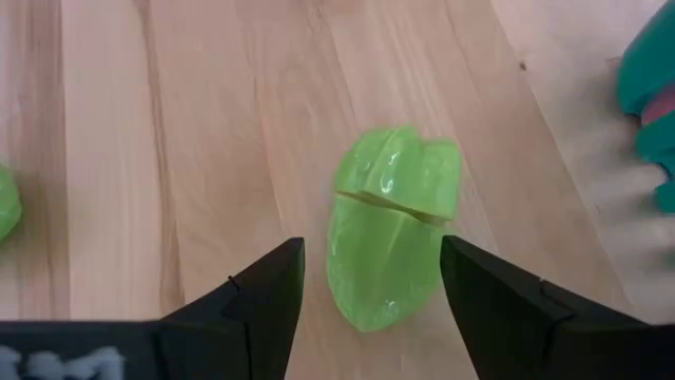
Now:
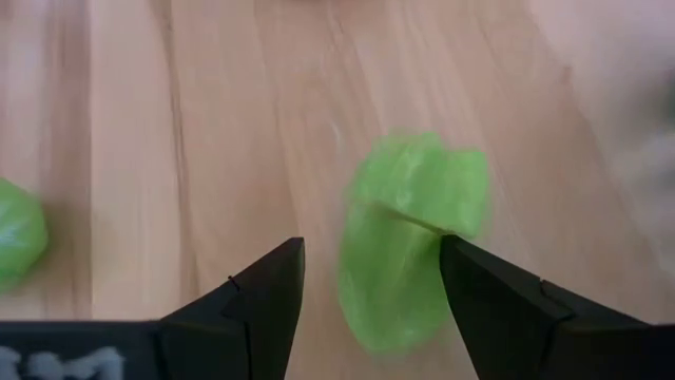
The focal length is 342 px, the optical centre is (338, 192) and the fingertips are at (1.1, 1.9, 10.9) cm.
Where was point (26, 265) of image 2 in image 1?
[2, 236]
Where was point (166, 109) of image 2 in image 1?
[144, 90]
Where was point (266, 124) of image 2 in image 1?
[246, 109]
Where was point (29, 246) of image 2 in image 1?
[4, 215]
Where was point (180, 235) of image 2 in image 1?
[161, 214]
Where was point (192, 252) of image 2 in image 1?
[173, 230]
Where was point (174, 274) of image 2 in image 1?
[154, 253]
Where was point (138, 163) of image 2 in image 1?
[116, 140]
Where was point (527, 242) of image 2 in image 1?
[491, 222]
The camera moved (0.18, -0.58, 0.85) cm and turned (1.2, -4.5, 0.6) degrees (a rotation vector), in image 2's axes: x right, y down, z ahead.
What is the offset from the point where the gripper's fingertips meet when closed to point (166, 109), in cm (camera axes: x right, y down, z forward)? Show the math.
Match in image 1: (144, 90)
Lens distortion: small
Corrected for the turn = (144, 90) rotated by (-1.2, 4.5, -0.6) degrees = (178, 103)
Disparity in x = 178 - 166 = 12 px
Pixels from centre = 178 - 338 = -160 px
Depth = (focal length * move right - pixels from centre * move ahead) / disparity = (342 * 0.18 - (-160) * 0.85) / 12 = (61.56 - (-136)) / 12 = 197.56 / 12 = 16.5 cm
Right of the camera = (x - centre x) * depth / focal length = (166 - 338) * 16.5 / 342 = -8.3 cm
Down from the camera = (y - centre y) * depth / focal length = (109 - 192) * 16.5 / 342 = -4.0 cm
From the fingertips = (right, down, depth) - fingertips = (-8.3, -4.0, 16.5) - (1.1, 1.9, 10.9) = (-9.4, -5.9, 5.6) cm
Would closing now pinch that exact spot? no
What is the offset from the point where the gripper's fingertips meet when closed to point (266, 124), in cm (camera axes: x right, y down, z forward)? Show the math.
Match in image 1: (246, 109)
Lens distortion: small
Corrected for the turn = (246, 109) rotated by (-1.2, 4.5, -0.6) degrees = (274, 119)
Disparity in x = 274 - 266 = 8 px, too small to triangulate
Estimated depth ≈ 16.6 cm
Right of the camera = (x - centre x) * depth / focal length = (266 - 338) * 16.6 / 342 = -3.5 cm
Down from the camera = (y - centre y) * depth / focal length = (124 - 192) * 16.6 / 342 = -3.3 cm
From the fingertips = (right, down, depth) - fingertips = (-3.5, -3.3, 16.6) - (1.1, 1.9, 10.9) = (-4.6, -5.2, 5.7) cm
Would closing now pinch that exact spot? no
